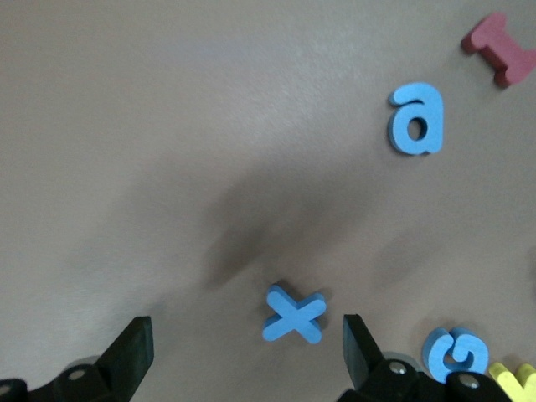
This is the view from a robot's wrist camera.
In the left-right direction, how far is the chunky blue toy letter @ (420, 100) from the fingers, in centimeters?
right by 8.2

